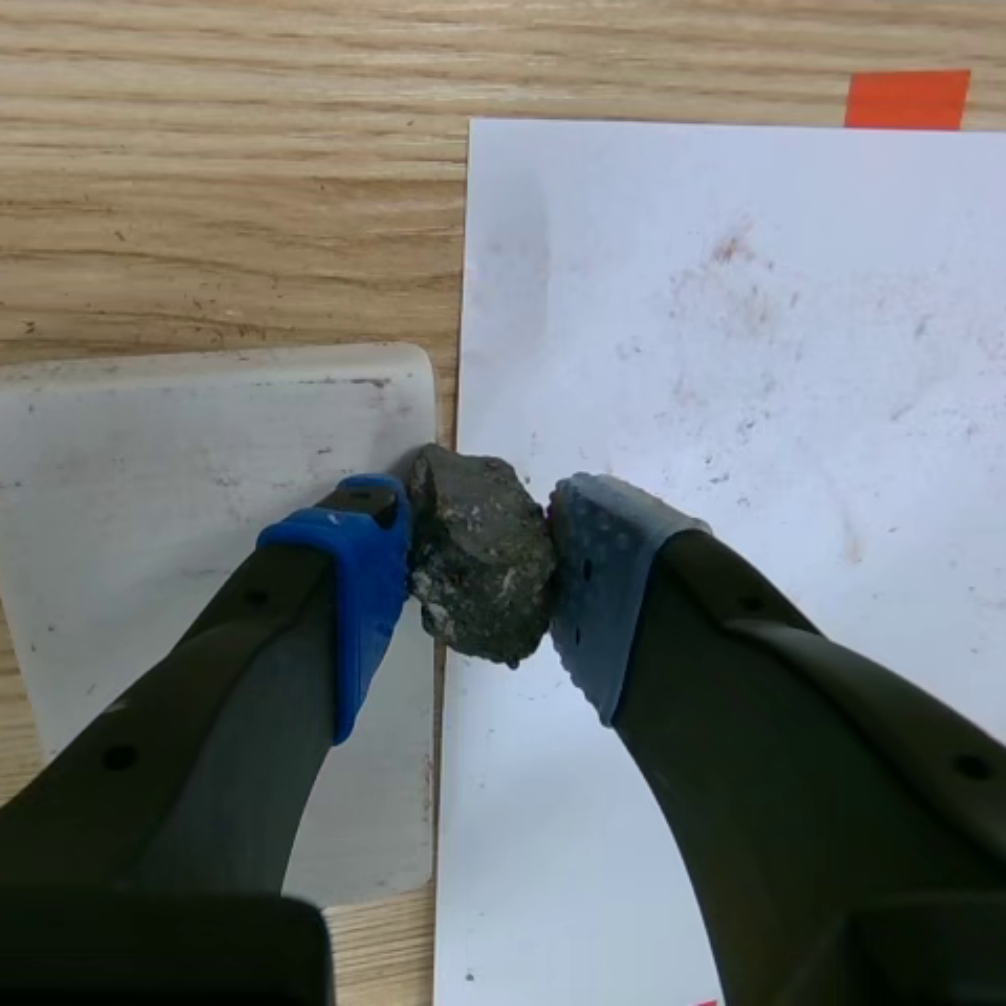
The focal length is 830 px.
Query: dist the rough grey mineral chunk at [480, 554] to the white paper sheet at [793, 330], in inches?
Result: Around 2.5 in, point to point.
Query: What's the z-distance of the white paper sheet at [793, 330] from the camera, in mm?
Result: 136 mm, roughly.
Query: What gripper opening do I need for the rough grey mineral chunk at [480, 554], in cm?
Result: Somewhere near 2.3 cm.
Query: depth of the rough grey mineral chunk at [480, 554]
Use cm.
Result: Looks like 12.9 cm.
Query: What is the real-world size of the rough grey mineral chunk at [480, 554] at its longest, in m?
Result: 0.034 m or so.
